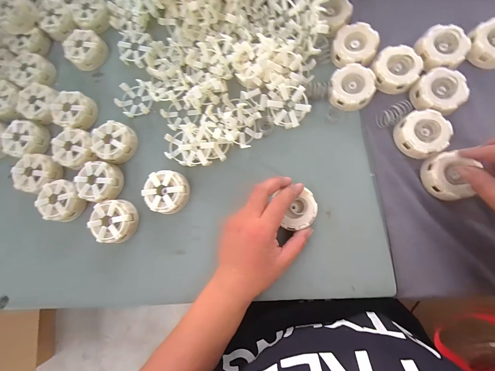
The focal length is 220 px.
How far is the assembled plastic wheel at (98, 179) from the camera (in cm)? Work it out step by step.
Edges: (73, 181), (124, 181)
True size ≈ 7.8 cm
Size in pixels = 124 − 73 = 51 px
Depth = focal length × true size / size in pixels = 220 × 7.8 / 51 = 33.6 cm
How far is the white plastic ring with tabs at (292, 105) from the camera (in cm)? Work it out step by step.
Edges: (284, 83), (284, 128)
True size ≈ 6.3 cm
Size in pixels = 128 − 83 = 45 px
Depth = focal length × true size / size in pixels = 220 × 6.3 / 45 = 30.8 cm
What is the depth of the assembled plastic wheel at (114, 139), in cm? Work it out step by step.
Edges: (91, 142), (138, 142)
True size ≈ 7.4 cm
Size in pixels = 138 − 91 = 47 px
Depth = focal length × true size / size in pixels = 220 × 7.4 / 47 = 34.6 cm
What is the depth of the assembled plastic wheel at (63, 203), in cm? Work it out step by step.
Edges: (34, 203), (86, 203)
True size ≈ 8.1 cm
Size in pixels = 86 − 34 = 52 px
Depth = focal length × true size / size in pixels = 220 × 8.1 / 52 = 34.3 cm
